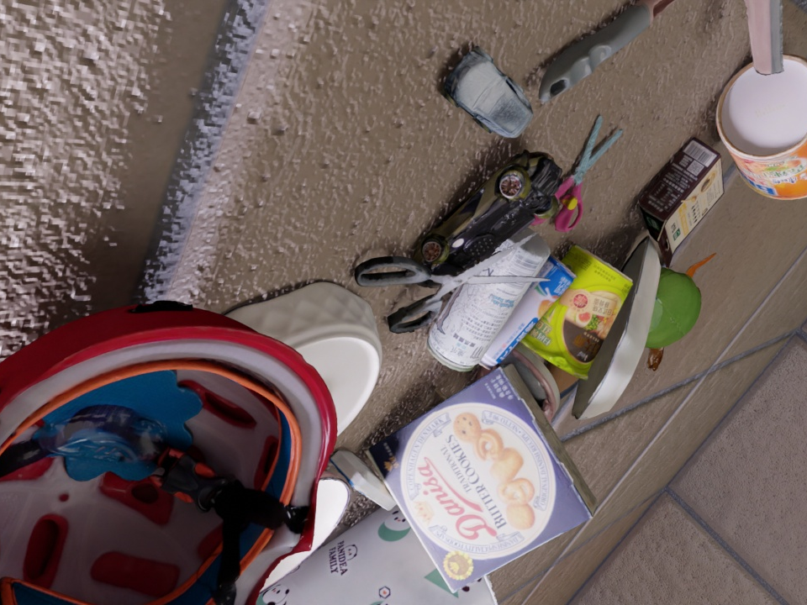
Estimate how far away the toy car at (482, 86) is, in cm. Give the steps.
Edge pixels: (453, 66), (527, 126)
Actual span across the view ≈ 6.8 cm
Span in the image = √((527 - 453)² + (126 - 66)²) = 95 px
Focal length ≈ 770 px
Distance = focal length × actual span / span in the image = 770 × 6.8 / 95 = 55.1 cm
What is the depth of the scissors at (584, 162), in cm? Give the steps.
Edge pixels: (618, 128), (555, 230)
Actual span across the view ≈ 11.6 cm
Span in the image = √((618 - 555)² + (230 - 128)²) = 120 px
Distance = focal length × actual span / span in the image = 770 × 11.6 / 120 = 74.4 cm
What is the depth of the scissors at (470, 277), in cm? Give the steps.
Edge pixels: (353, 271), (532, 240)
Actual span across the view ≈ 15.3 cm
Span in the image = √((532 - 353)² + (271 - 240)²) = 182 px
Distance = focal length × actual span / span in the image = 770 × 15.3 / 182 = 64.7 cm
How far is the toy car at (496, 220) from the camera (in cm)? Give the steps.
Edge pixels: (428, 273), (555, 161)
Actual span across the view ≈ 14.2 cm
Span in the image = √((555 - 428)² + (273 - 161)²) = 169 px
Distance = focal length × actual span / span in the image = 770 × 14.2 / 169 = 64.7 cm
